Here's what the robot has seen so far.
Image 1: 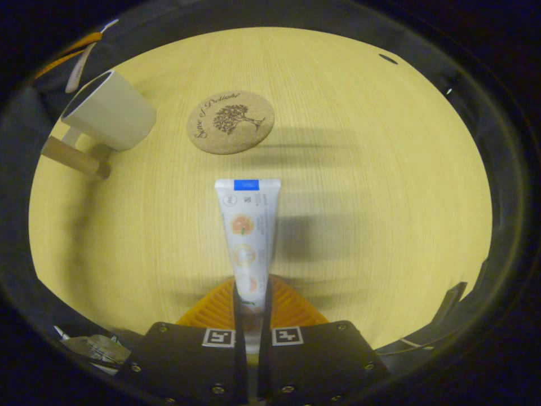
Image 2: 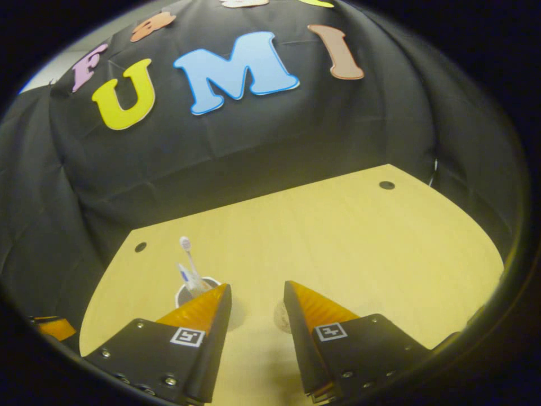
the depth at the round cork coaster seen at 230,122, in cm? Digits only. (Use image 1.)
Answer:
16.3
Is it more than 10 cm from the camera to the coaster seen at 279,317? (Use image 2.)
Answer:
yep
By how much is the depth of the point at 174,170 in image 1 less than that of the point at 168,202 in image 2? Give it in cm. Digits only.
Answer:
47.2
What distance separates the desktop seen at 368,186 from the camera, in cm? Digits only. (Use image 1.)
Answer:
15.5
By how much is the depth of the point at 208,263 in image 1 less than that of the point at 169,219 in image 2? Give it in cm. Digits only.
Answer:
53.1
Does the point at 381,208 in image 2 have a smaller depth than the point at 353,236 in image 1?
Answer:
nope
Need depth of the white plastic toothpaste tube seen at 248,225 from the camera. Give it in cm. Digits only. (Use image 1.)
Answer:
10.3
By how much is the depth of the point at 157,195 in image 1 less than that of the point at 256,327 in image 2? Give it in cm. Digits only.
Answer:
7.4
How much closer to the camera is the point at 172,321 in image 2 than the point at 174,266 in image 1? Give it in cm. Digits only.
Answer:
7.5
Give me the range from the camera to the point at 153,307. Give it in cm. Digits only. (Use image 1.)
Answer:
13.8
